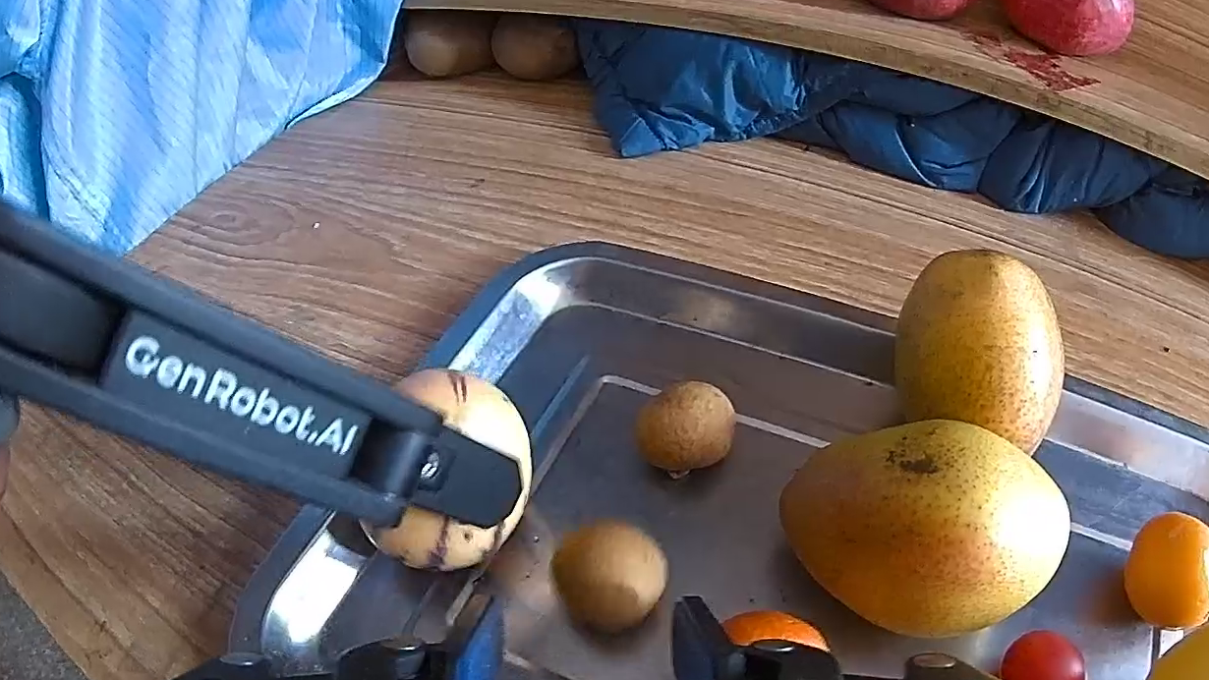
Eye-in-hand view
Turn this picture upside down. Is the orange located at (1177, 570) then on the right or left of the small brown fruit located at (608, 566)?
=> left
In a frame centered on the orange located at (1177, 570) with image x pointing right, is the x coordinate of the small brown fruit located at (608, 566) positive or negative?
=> negative
